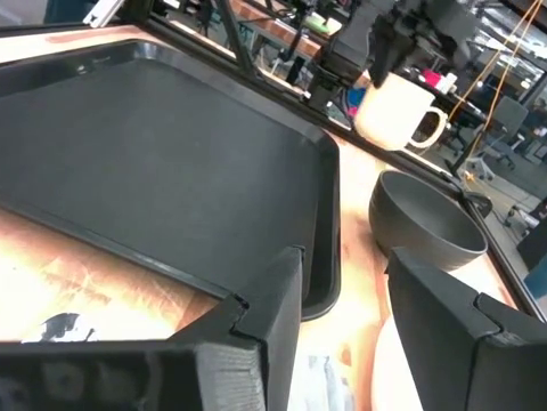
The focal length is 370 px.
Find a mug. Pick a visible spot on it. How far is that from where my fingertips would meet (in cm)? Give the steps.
Where the fingertips would meet: pixel (352, 268), depth ~ 10.9 cm
Mug: pixel (397, 111), depth ~ 49.2 cm
Forward = object depth - fingertip depth = 49.2 - 10.9 = 38.3 cm
Right of the fingertips ~ 9.6 cm
Down from the fingertips ~ -14.3 cm
Distance = sqrt(forward**2 + right**2 + down**2) = sqrt(38.3**2 + 9.6**2 + (-14.3)**2) = 42.0 cm
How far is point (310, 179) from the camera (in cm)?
52.2
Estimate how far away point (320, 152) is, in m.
0.62
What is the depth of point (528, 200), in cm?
416.1
